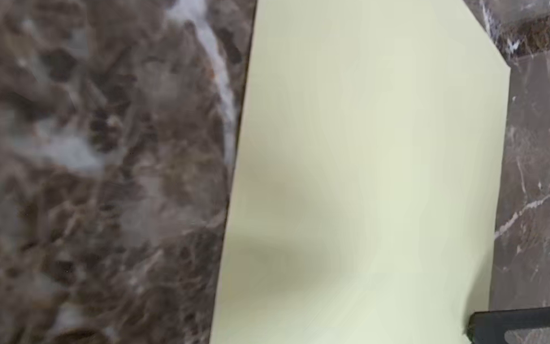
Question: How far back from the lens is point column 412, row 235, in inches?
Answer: 6.4 in

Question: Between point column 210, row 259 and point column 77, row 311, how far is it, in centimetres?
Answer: 3.0 cm

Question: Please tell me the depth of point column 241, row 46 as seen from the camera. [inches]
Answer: 4.3 in

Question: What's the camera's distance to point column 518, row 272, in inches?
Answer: 10.1 in

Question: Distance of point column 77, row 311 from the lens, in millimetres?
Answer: 81 mm

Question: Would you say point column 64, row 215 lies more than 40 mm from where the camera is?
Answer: Yes

